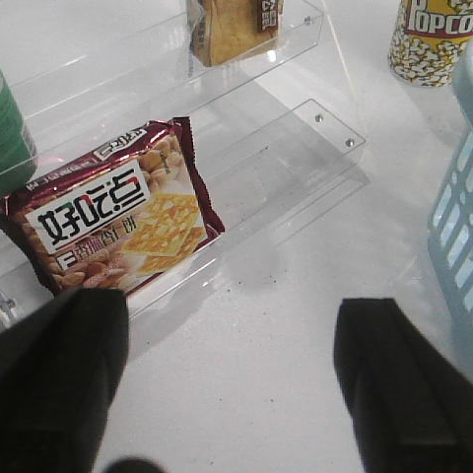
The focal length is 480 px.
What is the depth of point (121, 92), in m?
0.55
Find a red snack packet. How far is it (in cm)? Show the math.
Pixel: (114, 217)
Edges: (31, 262), (199, 175)
Size in pixels = √((199 - 31)² + (262 - 175)²) = 189 px
Real size ≈ 13.7 cm
Distance from the camera = focal length · real size / size in pixels = 480 · 13.7 / 189 = 34.8 cm
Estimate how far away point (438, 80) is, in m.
0.55
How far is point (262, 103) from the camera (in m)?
0.55
